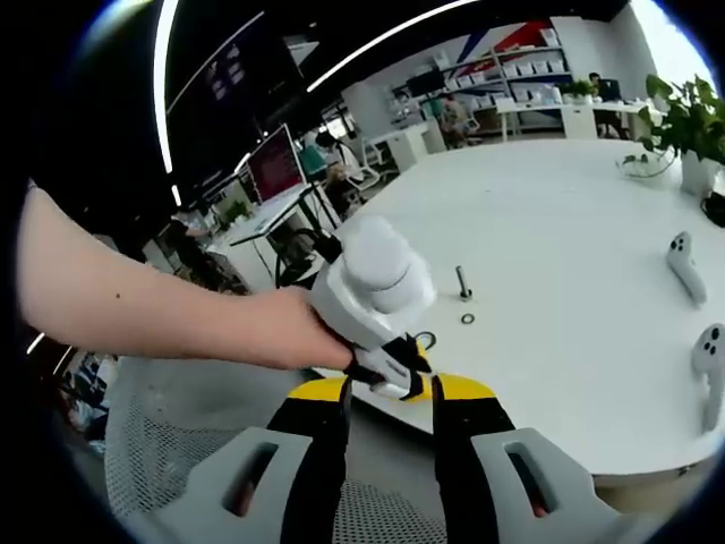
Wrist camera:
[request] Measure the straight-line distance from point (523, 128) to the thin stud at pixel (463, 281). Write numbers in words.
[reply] Five hundred seven centimetres.
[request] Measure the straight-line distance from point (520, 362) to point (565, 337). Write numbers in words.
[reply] Seven centimetres.
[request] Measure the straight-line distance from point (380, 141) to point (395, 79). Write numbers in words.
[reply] Two hundred seventeen centimetres.
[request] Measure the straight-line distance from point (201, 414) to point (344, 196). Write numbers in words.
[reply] Two hundred forty-seven centimetres.
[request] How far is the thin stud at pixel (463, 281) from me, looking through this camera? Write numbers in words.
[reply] Thirty-two centimetres.
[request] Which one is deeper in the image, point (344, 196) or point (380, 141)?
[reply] Point (380, 141).
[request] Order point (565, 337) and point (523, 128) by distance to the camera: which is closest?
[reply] Point (565, 337).
